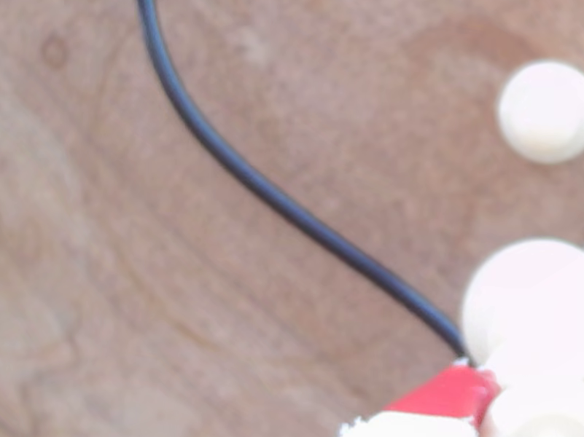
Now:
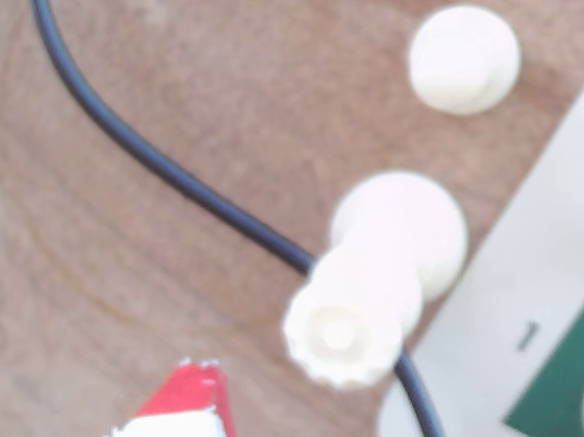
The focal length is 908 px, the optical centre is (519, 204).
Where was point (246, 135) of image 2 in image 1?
[339, 173]
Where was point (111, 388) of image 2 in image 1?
[186, 412]
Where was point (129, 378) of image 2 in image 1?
[206, 403]
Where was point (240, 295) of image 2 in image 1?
[325, 326]
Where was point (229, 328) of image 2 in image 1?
[308, 356]
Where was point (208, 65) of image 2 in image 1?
[306, 105]
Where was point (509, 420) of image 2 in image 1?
out of view
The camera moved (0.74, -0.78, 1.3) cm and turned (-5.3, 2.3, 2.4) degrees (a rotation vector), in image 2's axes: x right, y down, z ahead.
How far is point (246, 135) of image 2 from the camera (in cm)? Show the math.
In image 1: (339, 173)
Lens distortion: too large to triangulate
Estimated depth ≈ 16.1 cm
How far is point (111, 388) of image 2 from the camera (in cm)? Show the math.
In image 1: (186, 412)
Lens distortion: too large to triangulate
Estimated depth ≈ 17.6 cm
